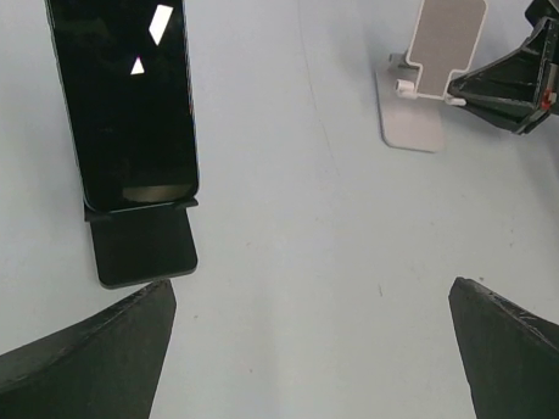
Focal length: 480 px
the glossy black phone located at <113, 0> lateral offset - 4.2 inches left
fingertips to the glossy black phone located at <113, 0> along approach axis - 6.8 inches
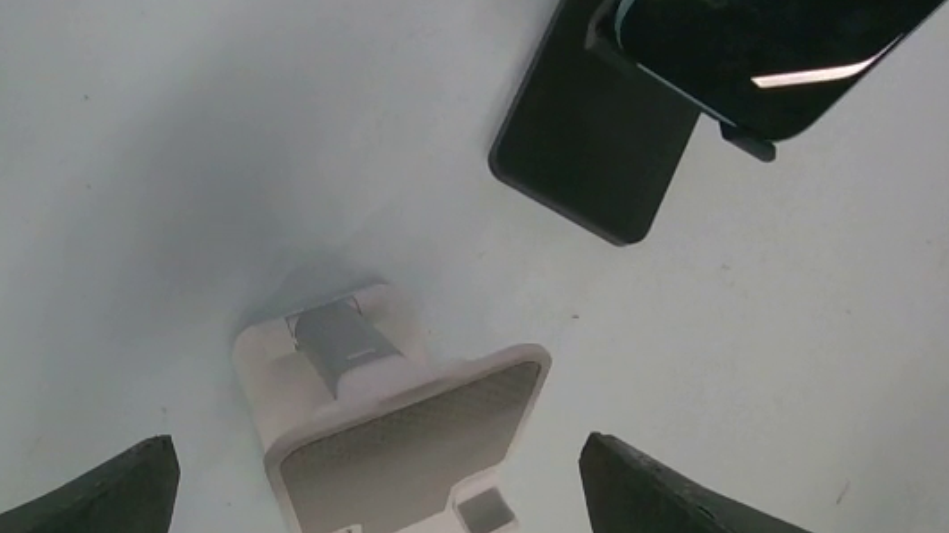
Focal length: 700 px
the glossy black phone lateral offset - 4.2 inches right
fingertips to the glossy black phone along approach axis - 4.5 inches
